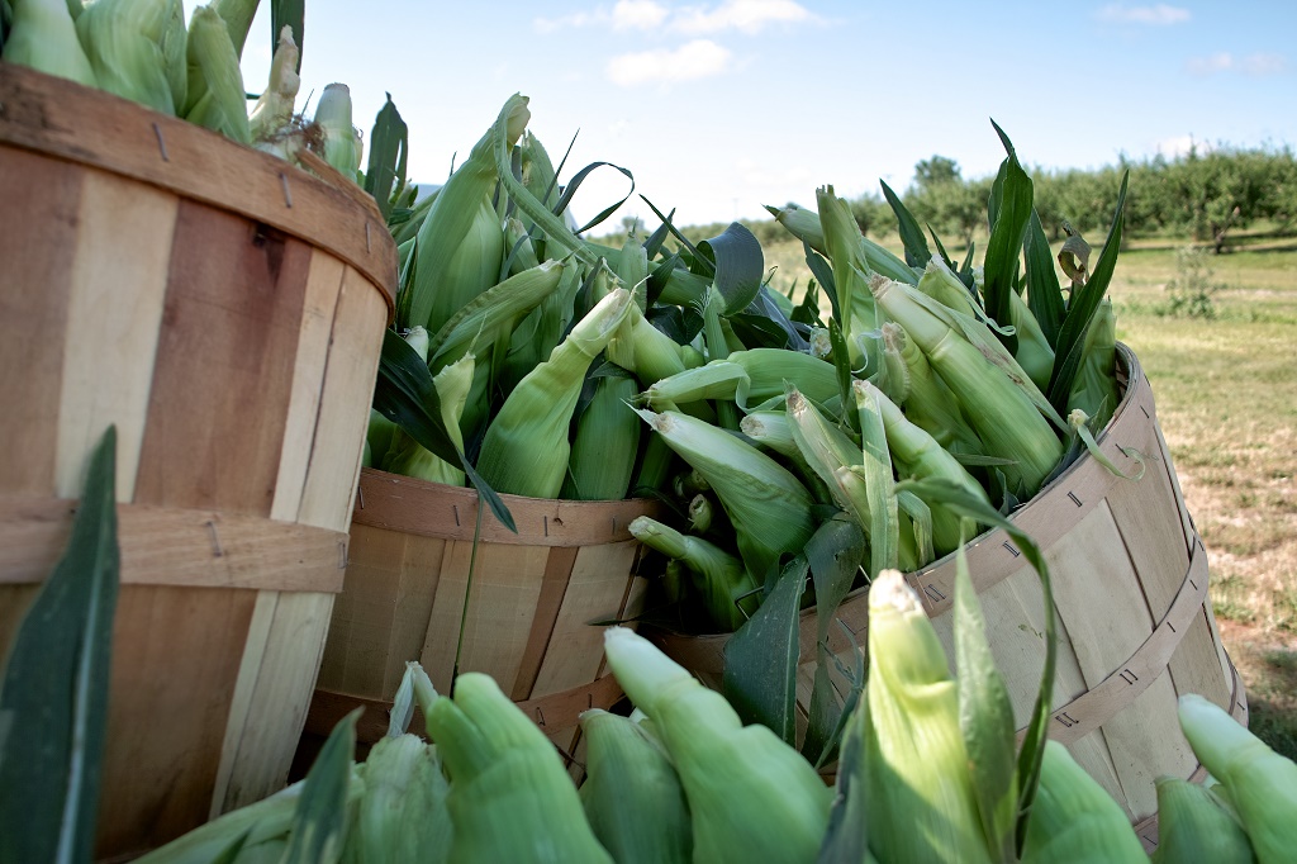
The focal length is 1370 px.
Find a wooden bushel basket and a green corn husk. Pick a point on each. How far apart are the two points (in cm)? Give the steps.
Wooden bushel basket: at (1097, 609), depth ≈ 108.8 cm
Green corn husk: at (915, 737), depth ≈ 70.4 cm
Gap in the image plane ≈ 22.0 cm
Depth gap = 108.8 - 70.4 = 38.4 cm
Straight-line distance = √(gap in the image plane² + depth gap²) = √(22.0² + 38.4²) = 44.3 cm
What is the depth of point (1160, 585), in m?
1.155
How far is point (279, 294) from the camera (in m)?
0.760
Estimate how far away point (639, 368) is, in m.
1.199
